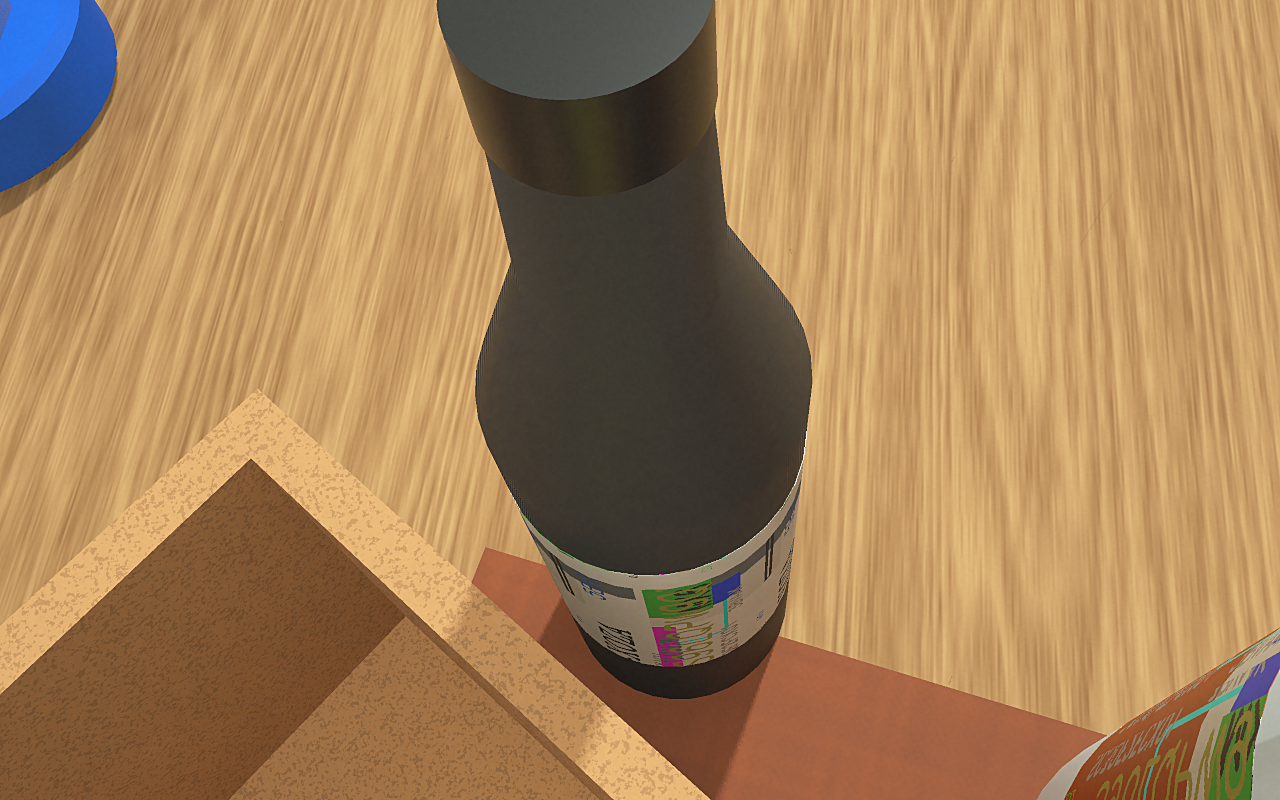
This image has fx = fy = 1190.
### Is the bottle near x=633, y=337 in excess of 9 inches from the lens? Yes or no?
No.

### Is the spot at pixel x=509, y=329 in excess of 16 inches from the lens? Yes or no?
No.

### Is the spot at pixel x=718, y=119 in excess of 40 inches from the lens? Yes or no?
No.

### Is the spot at pixel x=1216, y=278 in excess of 30 inches from the lens? Yes or no?
No.

### Is the spot at pixel x=742, y=397 in excess of 10 inches from the lens? Yes or no?
No.

### Is the spot at pixel x=20, y=169 in excess of 20 inches from the lens? Yes or no?
No.

### How far does the camera sit from the spot at pixel x=719, y=544 in inches?
Approximately 8.4 inches.

